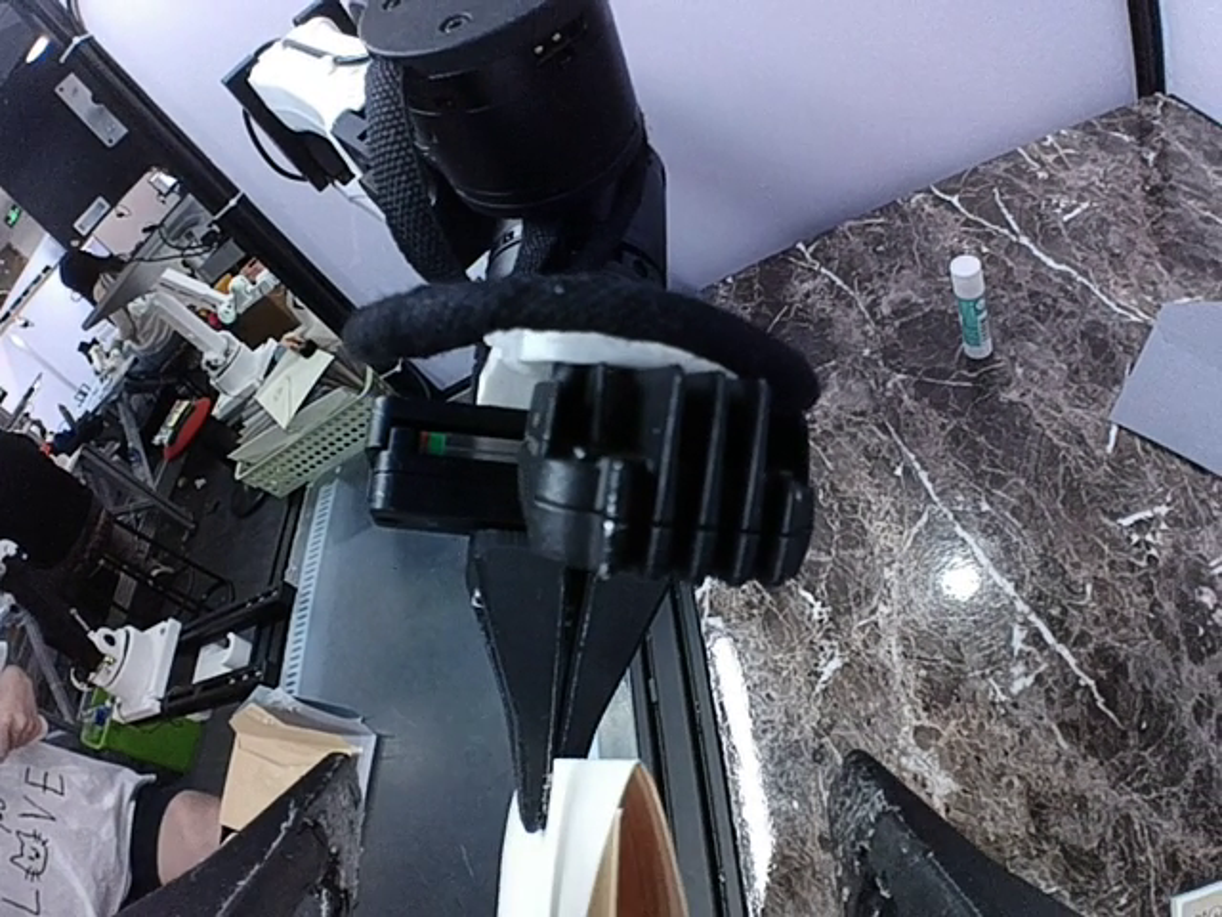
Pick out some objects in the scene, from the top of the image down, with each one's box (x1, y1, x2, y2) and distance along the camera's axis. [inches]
glue stick: [951, 256, 993, 359], 15.6 in
cardboard box: [229, 287, 300, 348], 49.2 in
green plastic basket: [229, 373, 374, 499], 31.6 in
cardboard box: [221, 688, 376, 831], 22.2 in
green box: [80, 690, 202, 774], 70.5 in

